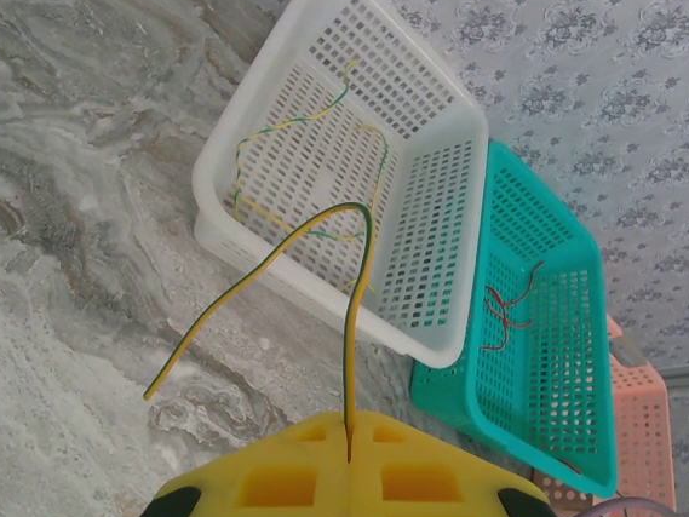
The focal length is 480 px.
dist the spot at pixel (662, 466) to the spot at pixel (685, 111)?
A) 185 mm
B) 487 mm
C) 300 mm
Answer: B
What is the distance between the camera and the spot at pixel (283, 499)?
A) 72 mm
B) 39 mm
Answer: A
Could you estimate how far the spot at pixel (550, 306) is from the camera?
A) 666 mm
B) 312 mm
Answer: A
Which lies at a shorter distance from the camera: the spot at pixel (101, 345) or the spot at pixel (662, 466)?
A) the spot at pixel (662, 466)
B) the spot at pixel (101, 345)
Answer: B
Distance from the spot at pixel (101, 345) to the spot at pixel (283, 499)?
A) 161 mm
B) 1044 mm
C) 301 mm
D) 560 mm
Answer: C
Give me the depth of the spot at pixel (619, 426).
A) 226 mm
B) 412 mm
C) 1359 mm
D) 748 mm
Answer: D
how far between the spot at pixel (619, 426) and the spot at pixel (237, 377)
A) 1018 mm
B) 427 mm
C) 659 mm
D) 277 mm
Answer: C
